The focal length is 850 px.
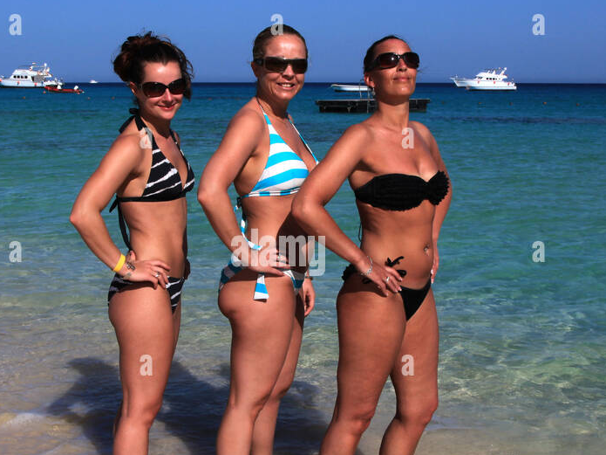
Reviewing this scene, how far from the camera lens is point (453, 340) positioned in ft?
26.6

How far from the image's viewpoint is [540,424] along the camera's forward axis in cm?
607

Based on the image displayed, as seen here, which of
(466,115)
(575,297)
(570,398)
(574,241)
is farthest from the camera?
(466,115)

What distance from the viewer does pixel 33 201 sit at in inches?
695

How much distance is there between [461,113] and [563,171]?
4870 cm

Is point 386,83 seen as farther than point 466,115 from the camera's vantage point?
No

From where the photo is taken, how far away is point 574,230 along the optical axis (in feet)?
47.4

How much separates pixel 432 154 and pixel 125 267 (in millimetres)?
1521

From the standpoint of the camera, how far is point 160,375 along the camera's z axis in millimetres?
4006

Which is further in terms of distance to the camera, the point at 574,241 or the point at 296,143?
the point at 574,241

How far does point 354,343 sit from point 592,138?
39.6 meters

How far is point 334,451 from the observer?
13.6ft

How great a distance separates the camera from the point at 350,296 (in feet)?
12.8

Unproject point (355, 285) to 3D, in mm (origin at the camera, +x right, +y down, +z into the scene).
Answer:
(239, 265, 3896)

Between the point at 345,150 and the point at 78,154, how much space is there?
91.9 ft

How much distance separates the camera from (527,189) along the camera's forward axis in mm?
20512

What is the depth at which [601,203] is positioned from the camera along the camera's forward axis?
17808 mm

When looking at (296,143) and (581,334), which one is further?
(581,334)

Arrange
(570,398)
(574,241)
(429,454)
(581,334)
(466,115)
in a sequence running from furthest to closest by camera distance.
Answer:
(466,115)
(574,241)
(581,334)
(570,398)
(429,454)

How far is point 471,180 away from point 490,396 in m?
16.6

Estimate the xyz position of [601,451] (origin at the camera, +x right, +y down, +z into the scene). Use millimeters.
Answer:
(1997, 1495, 5658)

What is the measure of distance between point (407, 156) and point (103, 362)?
4282 millimetres

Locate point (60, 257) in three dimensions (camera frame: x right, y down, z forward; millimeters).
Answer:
(-3399, 415, 11831)
